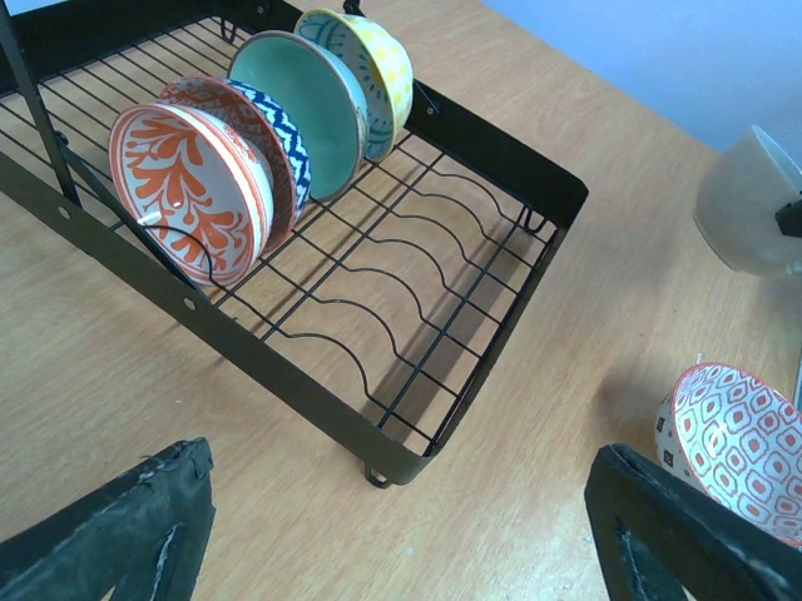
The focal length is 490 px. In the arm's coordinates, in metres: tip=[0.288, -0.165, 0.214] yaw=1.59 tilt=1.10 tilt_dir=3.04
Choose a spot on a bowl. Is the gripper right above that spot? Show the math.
Bowl: pixel (188, 175)
Spot straight below the gripper: (305, 585)
Offset right in the image: about -0.113 m
Offset up in the image: about 0.228 m
Image right, in the arm's axes = (cos(yaw), sin(yaw)) = (cos(1.59), sin(1.59)) = (-0.019, 1.000)
Image up, in the arm's axes = (-sin(yaw), cos(yaw)) = (-1.000, -0.019)
Move = offset right * image right + offset up * image up = -0.113 * (-0.019, 1.000) + 0.228 * (-1.000, -0.019) = (-0.226, -0.117) m
New position = tip + move = (0.288, -0.165) + (-0.226, -0.117) = (0.062, -0.282) m
Length of the move = sqrt((-0.226)^2 + (-0.117)^2) = 0.254 m
Lined up (within 0.02 m)? 0.254 >= 0.02, so no
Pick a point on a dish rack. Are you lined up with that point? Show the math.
Dish rack: pixel (377, 319)
Spot straight below the gripper: (305, 585)
Offset right in the image: about 0.030 m
Offset up in the image: about 0.169 m
Image right, in the arm's axes = (cos(yaw), sin(yaw)) = (cos(1.59), sin(1.59)) = (-0.019, 1.000)
Image up, in the arm's axes = (-sin(yaw), cos(yaw)) = (-1.000, -0.019)
Move = offset right * image right + offset up * image up = 0.030 * (-0.019, 1.000) + 0.169 * (-1.000, -0.019) = (-0.170, 0.027) m
New position = tip + move = (0.288, -0.165) + (-0.170, 0.027) = (0.118, -0.138) m
Length of the move = sqrt((-0.170)^2 + 0.027^2) = 0.172 m
Lined up (within 0.02 m)? 0.172 >= 0.02, so no
